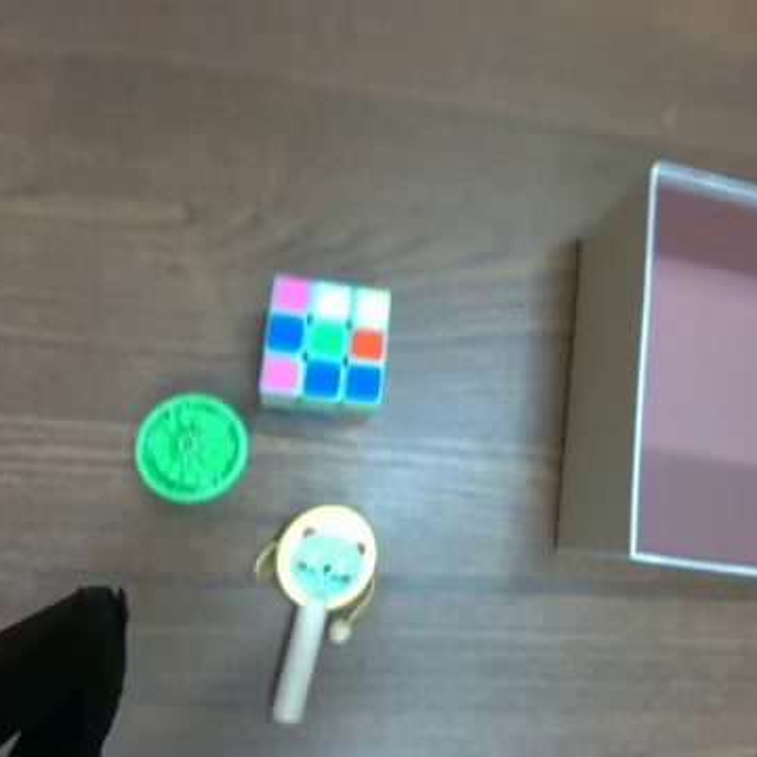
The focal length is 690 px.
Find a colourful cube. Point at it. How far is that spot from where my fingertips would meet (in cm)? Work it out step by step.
Where the fingertips would meet: at (454, 622), depth ≈ 9.5 cm
Colourful cube: at (324, 348), depth ≈ 31.6 cm
Forward = object depth - fingertip depth = 31.6 - 9.5 = 22.1 cm
Right of the fingertips ≈ -6.2 cm
Down from the fingertips ≈ -4.9 cm
Distance = sqrt(forward^2 + right^2 + down^2) = sqrt(22.1^2 + (-6.2)^2 + (-4.9)^2) = 23.5 cm
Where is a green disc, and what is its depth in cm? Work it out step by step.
Position in the image: (194, 438)
Opposite edges: (135, 448), (247, 448)
Size in the image = 247 - 135 = 112 px
True size ≈ 5.1 cm
Distance = focal length * true size / size in the image = 690 * 5.1 / 112 = 31.4 cm
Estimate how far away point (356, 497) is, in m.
0.361
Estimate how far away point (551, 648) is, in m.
0.369
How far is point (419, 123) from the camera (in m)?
0.415
